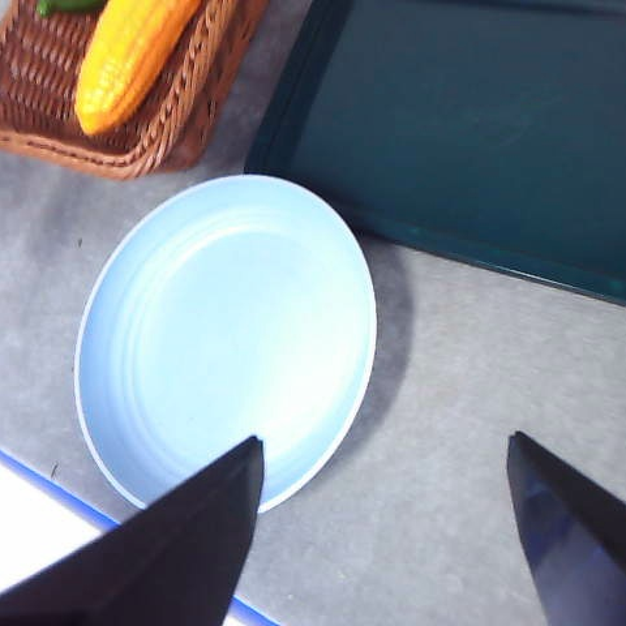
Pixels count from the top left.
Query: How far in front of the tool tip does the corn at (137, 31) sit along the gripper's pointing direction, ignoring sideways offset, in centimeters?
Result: 31.8cm.
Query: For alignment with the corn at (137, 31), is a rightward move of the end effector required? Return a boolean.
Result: False
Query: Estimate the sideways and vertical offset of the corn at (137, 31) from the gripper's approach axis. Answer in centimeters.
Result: Left: 16.0cm, up: 10.2cm.
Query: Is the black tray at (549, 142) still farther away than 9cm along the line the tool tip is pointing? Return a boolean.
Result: True
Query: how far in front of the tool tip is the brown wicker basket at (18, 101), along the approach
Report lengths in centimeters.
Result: 34.9cm.
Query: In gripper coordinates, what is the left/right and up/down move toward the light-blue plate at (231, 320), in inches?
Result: Left: 3.7in, down: 2.5in.
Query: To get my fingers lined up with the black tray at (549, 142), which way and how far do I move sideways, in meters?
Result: Right: 0.087m.
